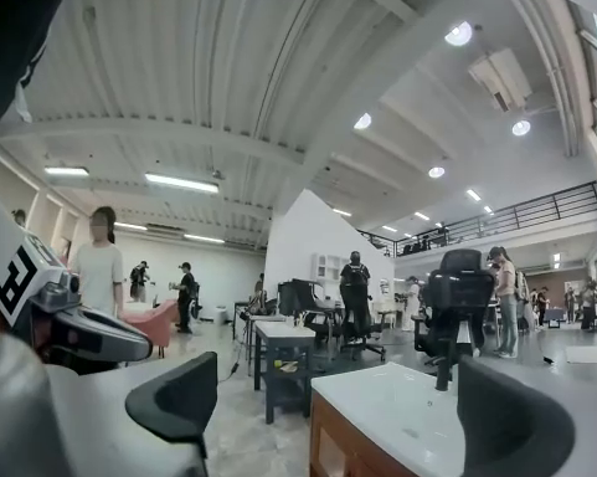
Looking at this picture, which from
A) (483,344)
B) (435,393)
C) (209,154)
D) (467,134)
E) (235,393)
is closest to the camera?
(435,393)

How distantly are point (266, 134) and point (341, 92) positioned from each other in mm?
1065

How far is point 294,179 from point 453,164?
6587 mm

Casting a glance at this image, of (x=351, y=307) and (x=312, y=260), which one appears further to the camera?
(x=312, y=260)

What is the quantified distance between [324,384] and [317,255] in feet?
13.80

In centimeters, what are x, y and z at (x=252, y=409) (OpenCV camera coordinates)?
(-50.5, 157.2, 135.4)

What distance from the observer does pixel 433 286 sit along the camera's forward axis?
111.7cm

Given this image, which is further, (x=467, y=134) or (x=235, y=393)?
(x=467, y=134)

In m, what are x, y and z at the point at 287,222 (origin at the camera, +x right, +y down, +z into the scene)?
(-0.259, -0.357, 4.376)

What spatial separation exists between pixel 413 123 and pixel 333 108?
4.79 metres

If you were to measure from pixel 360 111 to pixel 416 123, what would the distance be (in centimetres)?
493.9

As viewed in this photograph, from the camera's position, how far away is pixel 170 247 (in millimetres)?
5649

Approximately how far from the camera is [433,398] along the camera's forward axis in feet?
1.20

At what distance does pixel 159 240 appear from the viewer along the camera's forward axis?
219.13 inches

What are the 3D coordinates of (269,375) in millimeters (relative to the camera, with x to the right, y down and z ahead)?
(-272, 1103, 1305)

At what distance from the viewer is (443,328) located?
3.385ft

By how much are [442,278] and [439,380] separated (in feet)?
2.98

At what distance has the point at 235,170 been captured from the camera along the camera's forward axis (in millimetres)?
3095

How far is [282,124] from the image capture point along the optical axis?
216.0 centimetres

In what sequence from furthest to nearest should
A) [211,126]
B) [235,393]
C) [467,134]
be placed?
[467,134]
[211,126]
[235,393]

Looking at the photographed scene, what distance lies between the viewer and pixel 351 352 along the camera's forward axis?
235.9 cm

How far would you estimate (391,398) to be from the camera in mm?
418

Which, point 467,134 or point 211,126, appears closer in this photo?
point 211,126
